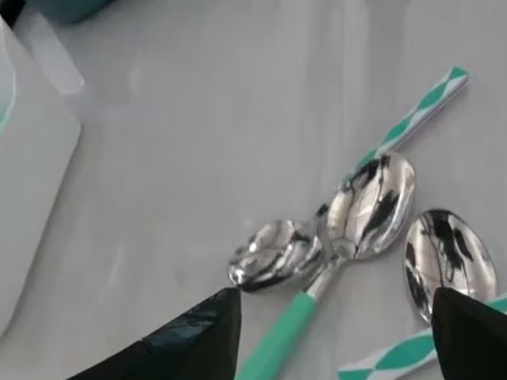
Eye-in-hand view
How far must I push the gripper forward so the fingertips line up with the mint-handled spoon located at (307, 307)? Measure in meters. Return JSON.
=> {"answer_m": 0.08}
